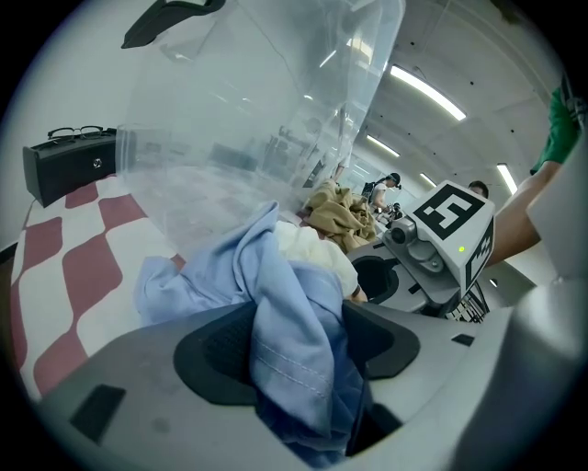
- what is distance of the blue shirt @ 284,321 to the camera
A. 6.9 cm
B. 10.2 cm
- A.
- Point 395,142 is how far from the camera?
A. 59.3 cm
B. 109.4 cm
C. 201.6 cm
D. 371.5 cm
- D.
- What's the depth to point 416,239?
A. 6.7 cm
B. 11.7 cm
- B.
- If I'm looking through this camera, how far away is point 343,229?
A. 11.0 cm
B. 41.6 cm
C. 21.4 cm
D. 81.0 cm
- B.
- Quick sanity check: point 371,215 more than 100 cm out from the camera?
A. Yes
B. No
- B.
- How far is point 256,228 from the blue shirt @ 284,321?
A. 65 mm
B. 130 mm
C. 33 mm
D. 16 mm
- A.
